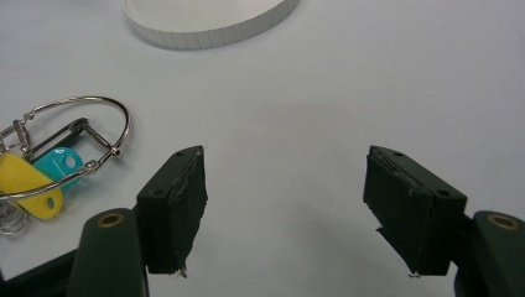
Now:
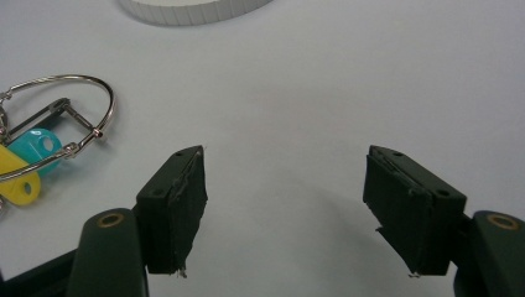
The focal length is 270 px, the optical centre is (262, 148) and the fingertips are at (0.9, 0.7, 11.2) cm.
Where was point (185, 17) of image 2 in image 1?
[194, 42]
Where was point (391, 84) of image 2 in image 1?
[390, 95]
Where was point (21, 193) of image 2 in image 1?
[45, 208]
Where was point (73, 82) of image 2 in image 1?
[91, 103]
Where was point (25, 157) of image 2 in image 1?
[49, 174]
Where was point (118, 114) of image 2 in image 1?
[134, 133]
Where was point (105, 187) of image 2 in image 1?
[121, 201]
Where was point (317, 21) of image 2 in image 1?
[320, 42]
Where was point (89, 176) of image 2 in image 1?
[107, 191]
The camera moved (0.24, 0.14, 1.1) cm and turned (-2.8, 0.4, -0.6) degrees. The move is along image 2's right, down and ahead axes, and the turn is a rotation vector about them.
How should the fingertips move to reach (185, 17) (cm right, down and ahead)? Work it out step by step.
In image 1: (194, 42)
Lens distortion: small
With the camera's turn undone = (194, 42) rotated by (2.8, -0.4, 0.6) degrees = (192, 26)
Parallax in y = 26 - 17 = 9 px, too small to triangulate
Depth by eye: about 19.6 cm
Right of the camera = (x - centre x) * depth / focal length = (185 - 262) * 19.6 / 270 = -5.6 cm
Down from the camera = (y - centre y) * depth / focal length = (17 - 148) * 19.6 / 270 = -9.5 cm
From the fingertips = (right, down, depth) - fingertips = (-5.6, -9.5, 19.6) - (0.9, 0.7, 11.2) = (-6.5, -10.2, 8.4) cm
Between the fingers? no
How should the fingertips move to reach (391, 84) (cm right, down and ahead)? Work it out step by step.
In image 1: (390, 95)
Lens distortion: small
With the camera's turn undone = (390, 95) rotated by (2.8, -0.4, 0.6) degrees = (390, 83)
Parallax in x = 390 - 391 = -1 px, too small to triangulate
Depth by eye: about 15.5 cm
Right of the camera = (x - centre x) * depth / focal length = (391 - 262) * 15.5 / 270 = 7.4 cm
Down from the camera = (y - centre y) * depth / focal length = (84 - 148) * 15.5 / 270 = -3.7 cm
From the fingertips = (right, down, depth) - fingertips = (7.4, -3.7, 15.5) - (0.9, 0.7, 11.2) = (6.5, -4.4, 4.3) cm
Between the fingers? no
